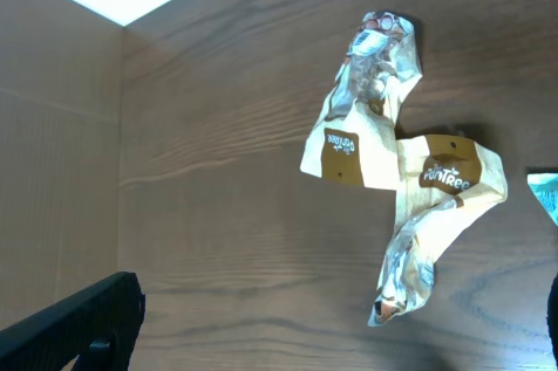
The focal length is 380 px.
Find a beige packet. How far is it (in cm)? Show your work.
Location: (351, 146)
Edges: (347, 183), (385, 11)
Size in the image = sqrt((385 - 347)**2 + (183 - 11)**2) = 176 px
Physical size ~ 22.1 cm
Distance from the camera = focal length * physical size / size in the image = 380 * 22.1 / 176 = 47.7 cm
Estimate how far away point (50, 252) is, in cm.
59.9
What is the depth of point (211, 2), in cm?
67.3
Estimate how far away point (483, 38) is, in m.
0.433
